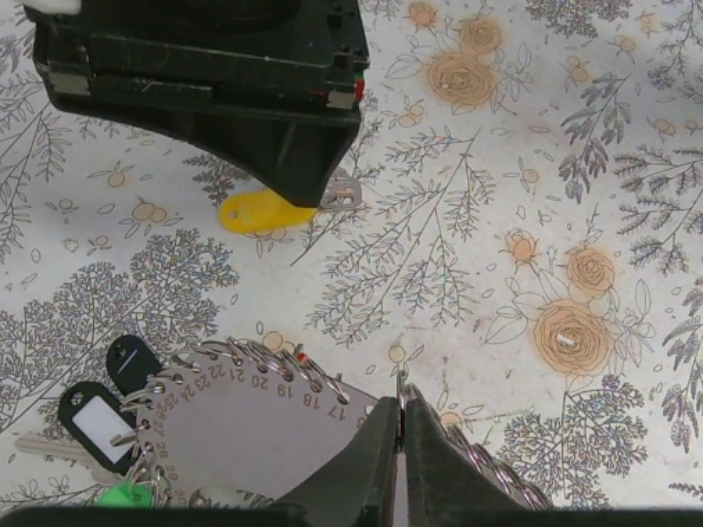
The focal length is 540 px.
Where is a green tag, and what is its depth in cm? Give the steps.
Position in the image: (126, 495)
Endpoints: (103, 495), (150, 495)
Size in the image = 150 - 103 = 47 px
Real size ~ 1.9 cm
Distance = focal length * real size / size in the image = 540 * 1.9 / 47 = 21.8 cm
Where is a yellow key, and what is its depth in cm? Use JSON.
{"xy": [253, 211], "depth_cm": 27.1}
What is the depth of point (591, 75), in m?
0.336
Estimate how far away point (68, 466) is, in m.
0.222
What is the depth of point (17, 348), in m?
0.236
